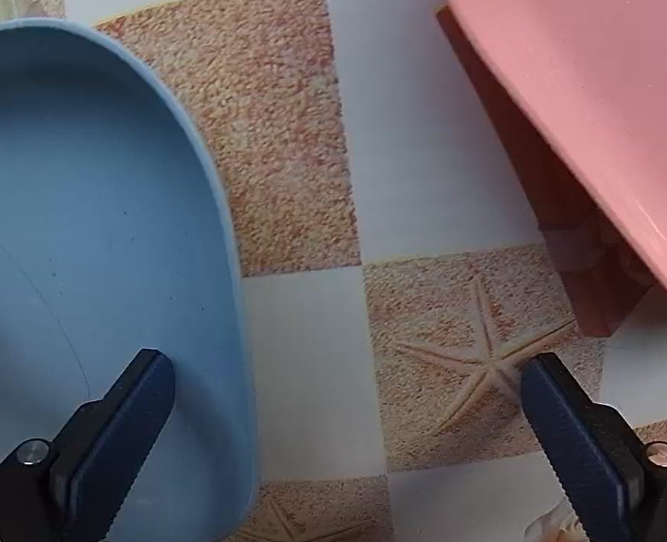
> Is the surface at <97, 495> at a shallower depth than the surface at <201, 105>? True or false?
True.
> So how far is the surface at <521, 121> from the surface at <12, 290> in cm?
Approximately 16.0 cm.
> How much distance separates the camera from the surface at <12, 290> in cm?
Approximately 12.9 cm.
